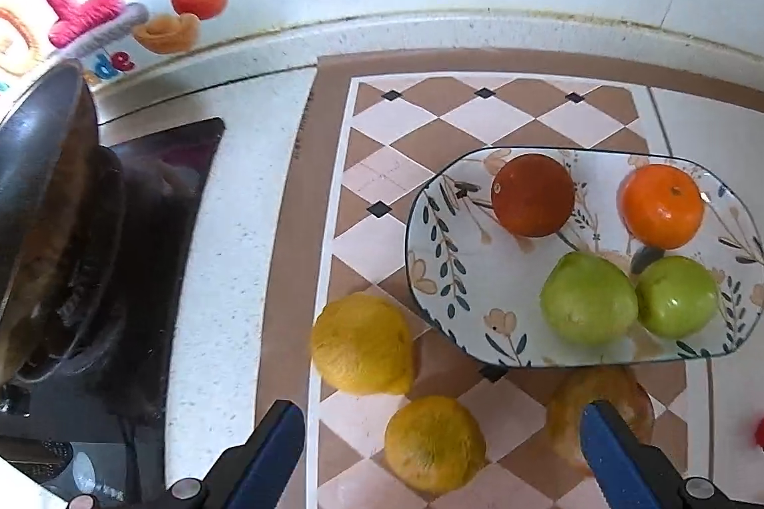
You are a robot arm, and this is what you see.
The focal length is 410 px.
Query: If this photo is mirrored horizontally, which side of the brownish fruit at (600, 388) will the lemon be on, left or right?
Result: Right
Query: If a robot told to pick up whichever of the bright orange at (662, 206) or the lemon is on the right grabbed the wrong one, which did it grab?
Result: The lemon
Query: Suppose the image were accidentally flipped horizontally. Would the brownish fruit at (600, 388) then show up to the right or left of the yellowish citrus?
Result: Left
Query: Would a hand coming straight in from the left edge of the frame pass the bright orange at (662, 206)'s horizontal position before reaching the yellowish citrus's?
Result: No
